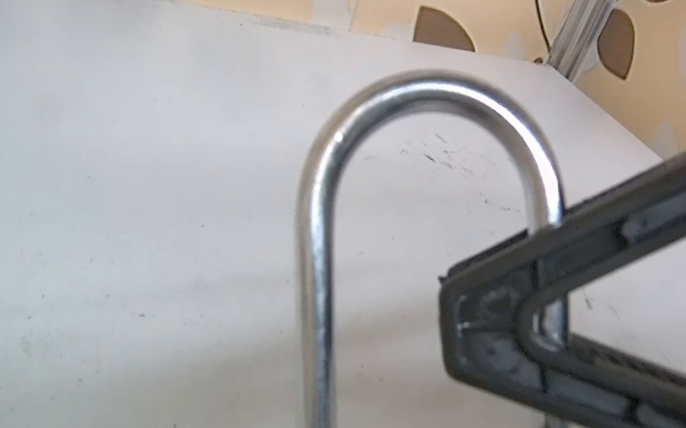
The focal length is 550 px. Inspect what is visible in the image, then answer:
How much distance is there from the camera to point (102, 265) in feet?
0.839

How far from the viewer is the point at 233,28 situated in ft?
1.613

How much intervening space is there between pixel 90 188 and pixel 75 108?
7.1cm

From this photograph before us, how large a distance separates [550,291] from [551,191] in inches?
0.59

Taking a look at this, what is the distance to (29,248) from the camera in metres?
0.254

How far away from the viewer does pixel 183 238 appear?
28.0cm

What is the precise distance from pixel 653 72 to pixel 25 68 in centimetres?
63.2

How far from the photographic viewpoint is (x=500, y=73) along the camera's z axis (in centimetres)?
61.0

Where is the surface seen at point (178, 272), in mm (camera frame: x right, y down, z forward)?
(-71, 26, 262)

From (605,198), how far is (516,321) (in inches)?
0.86

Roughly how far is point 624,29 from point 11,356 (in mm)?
713

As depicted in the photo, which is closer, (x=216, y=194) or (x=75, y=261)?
(x=75, y=261)

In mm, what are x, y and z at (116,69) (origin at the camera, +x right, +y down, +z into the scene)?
(-140, -85, 389)

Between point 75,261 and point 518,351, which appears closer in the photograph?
point 518,351

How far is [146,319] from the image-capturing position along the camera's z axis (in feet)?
0.782

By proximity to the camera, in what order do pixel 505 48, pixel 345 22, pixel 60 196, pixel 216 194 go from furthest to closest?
pixel 505 48 → pixel 345 22 → pixel 216 194 → pixel 60 196

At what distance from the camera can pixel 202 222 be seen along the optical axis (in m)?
0.292

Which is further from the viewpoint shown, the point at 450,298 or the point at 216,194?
the point at 216,194

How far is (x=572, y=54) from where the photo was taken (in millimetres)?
714

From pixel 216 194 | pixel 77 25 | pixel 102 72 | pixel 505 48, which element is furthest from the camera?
pixel 505 48

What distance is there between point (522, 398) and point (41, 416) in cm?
17.7

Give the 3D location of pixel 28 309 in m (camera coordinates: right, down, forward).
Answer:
(-0.116, 0.035, 0.230)

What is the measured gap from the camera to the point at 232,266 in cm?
27.4
